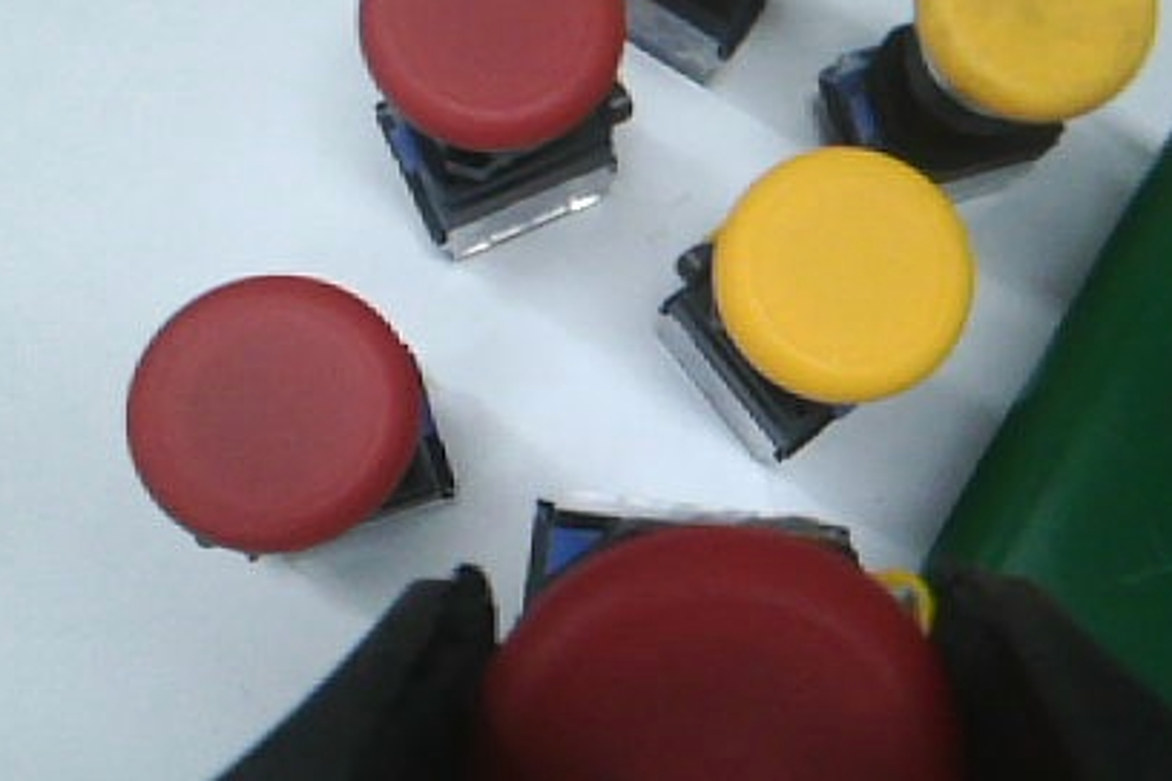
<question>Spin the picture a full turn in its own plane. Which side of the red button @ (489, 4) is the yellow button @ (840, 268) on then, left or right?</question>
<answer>right</answer>
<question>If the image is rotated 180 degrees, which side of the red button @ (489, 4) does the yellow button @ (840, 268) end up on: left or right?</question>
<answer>left</answer>
